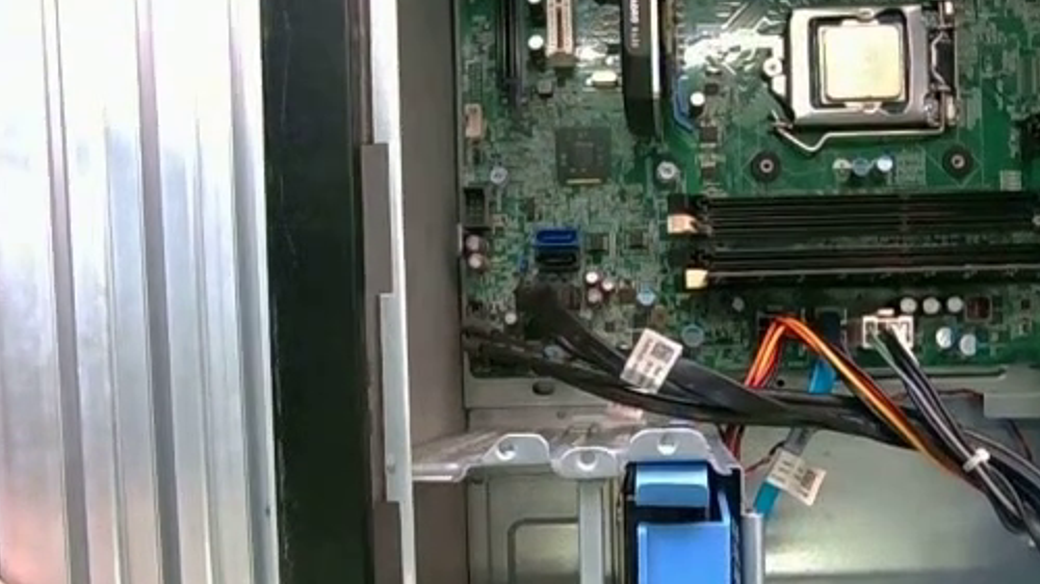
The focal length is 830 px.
Verify: width of the CPU socket located at (860, 69) > 3 cm? Write 1 for yes and 0 for no.
Answer:
1
What depth does the camera see the motherboard located at (758, 96) at?
Answer:
32.2 cm or so.
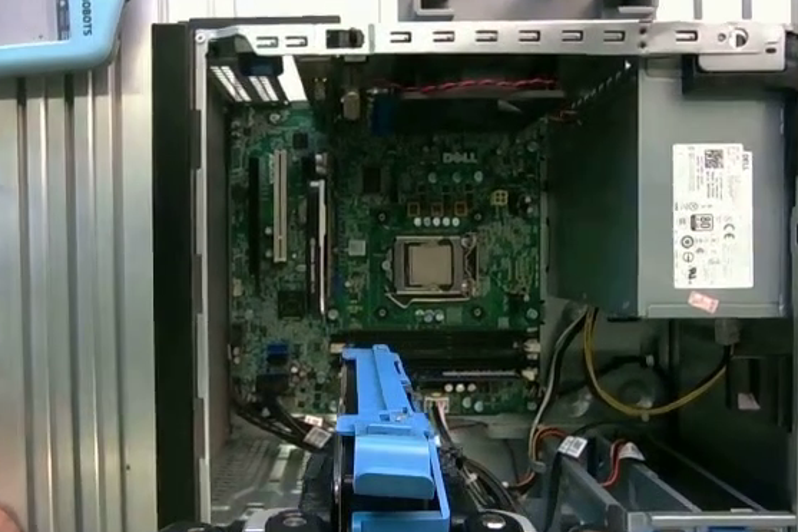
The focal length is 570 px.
What depth does the camera see the CPU socket located at (431, 266) at?
Answer:
44.0 cm or so.
